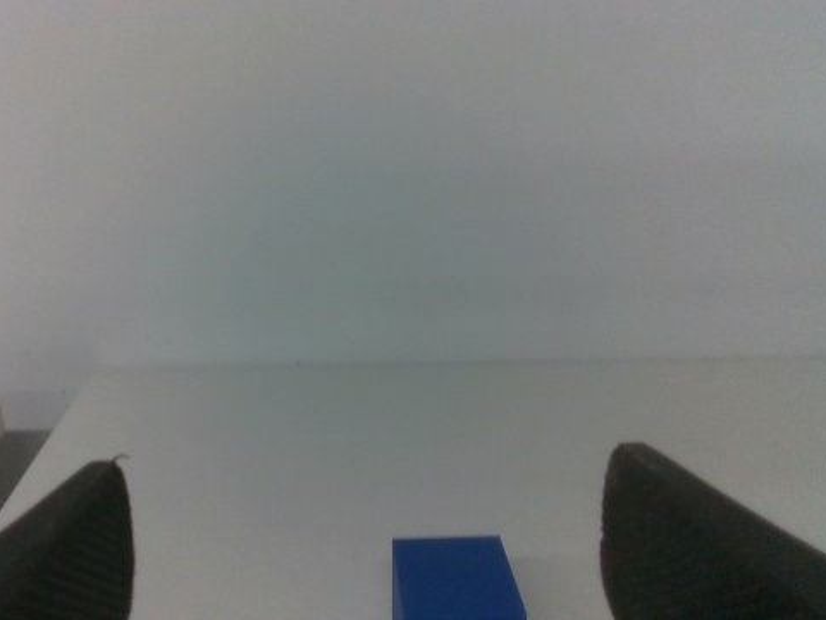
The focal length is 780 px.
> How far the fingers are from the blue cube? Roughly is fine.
240 mm
